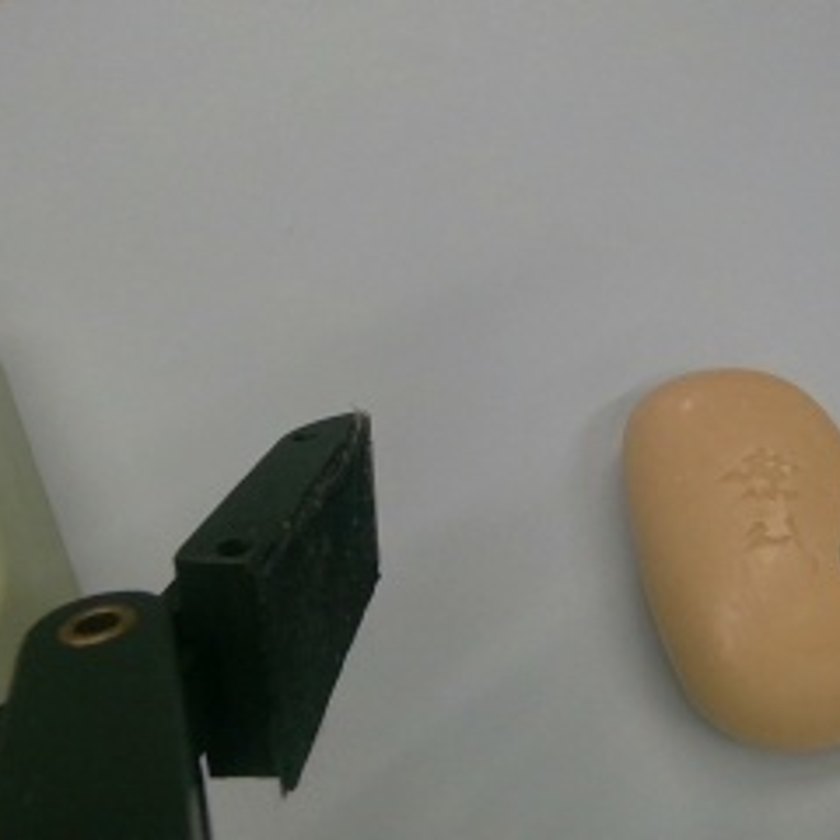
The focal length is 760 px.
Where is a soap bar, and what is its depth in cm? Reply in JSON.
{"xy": [792, 670], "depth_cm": 15.0}
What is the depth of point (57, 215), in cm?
24.7
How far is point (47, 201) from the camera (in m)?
0.25
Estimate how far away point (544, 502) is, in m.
0.19
